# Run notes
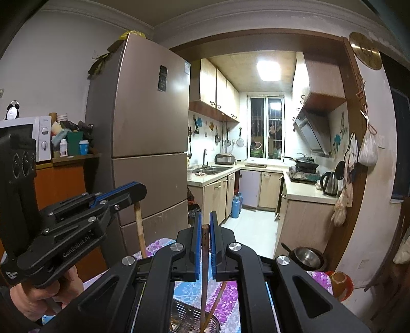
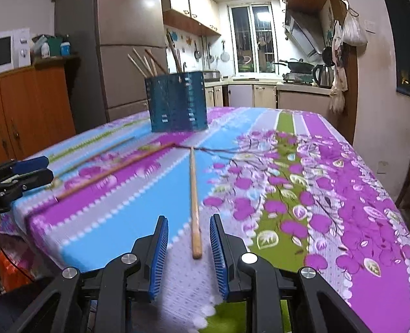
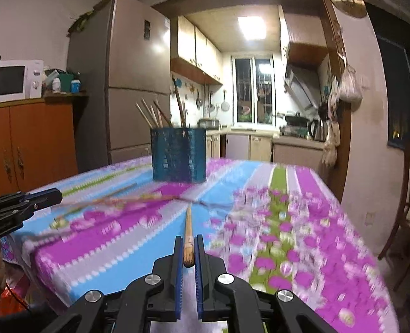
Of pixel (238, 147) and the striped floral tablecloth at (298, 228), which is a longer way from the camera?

pixel (238, 147)

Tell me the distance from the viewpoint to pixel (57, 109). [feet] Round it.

3 ft

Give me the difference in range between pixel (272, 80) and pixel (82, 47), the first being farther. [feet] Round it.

7 ft

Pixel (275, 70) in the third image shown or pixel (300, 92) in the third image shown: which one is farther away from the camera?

pixel (275, 70) in the third image shown

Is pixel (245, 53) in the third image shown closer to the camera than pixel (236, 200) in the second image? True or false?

false

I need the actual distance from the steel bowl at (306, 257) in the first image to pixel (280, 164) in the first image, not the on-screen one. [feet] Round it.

7 ft

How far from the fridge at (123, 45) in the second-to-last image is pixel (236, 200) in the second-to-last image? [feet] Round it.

4 ft

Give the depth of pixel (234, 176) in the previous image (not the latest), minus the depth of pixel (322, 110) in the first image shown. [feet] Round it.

-3 ft

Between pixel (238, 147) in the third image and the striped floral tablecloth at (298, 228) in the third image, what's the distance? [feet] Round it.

10 ft

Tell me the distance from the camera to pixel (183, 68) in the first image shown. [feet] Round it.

3 ft

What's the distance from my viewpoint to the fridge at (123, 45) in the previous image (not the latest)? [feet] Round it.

3 ft

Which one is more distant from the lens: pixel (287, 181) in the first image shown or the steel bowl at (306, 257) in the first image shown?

pixel (287, 181) in the first image shown

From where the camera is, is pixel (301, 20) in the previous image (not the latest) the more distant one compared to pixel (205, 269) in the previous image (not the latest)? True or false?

true

